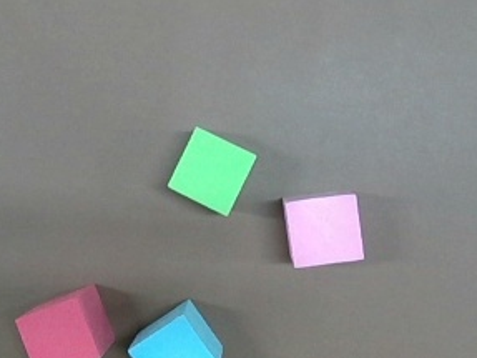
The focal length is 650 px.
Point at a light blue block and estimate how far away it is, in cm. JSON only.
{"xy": [178, 348], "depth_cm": 56.6}
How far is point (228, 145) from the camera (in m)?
0.566
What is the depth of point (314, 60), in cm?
62.3
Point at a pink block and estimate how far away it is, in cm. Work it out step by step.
Location: (67, 332)
Opposite edges: (25, 348), (107, 317)
Apparent size = sqrt((107 - 25)^2 + (348 - 317)^2) = 88 px
Actual size: about 7.6 cm
Depth = focal length * actual size / apparent size = 650 * 7.6 / 88 = 56.1 cm
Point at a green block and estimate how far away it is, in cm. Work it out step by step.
Location: (211, 172)
Opposite edges: (196, 202), (227, 141)
Apparent size = sqrt((227 - 196)^2 + (202 - 141)^2) = 68 px
Actual size: about 6.0 cm
Depth = focal length * actual size / apparent size = 650 * 6.0 / 68 = 57.4 cm
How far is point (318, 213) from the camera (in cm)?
56.7
